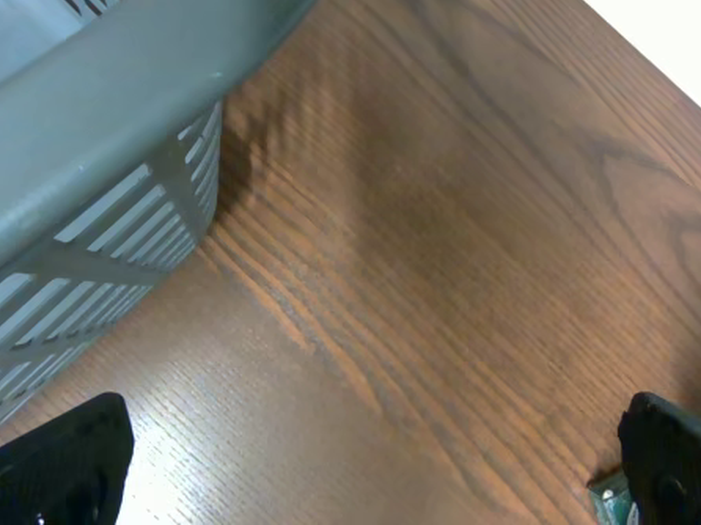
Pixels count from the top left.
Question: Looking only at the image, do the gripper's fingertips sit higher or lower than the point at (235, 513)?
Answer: Higher.

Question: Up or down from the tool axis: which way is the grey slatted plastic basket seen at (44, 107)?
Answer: Up.

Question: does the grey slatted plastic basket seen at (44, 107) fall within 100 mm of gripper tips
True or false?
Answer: True.

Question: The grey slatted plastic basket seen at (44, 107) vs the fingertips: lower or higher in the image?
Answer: Higher.

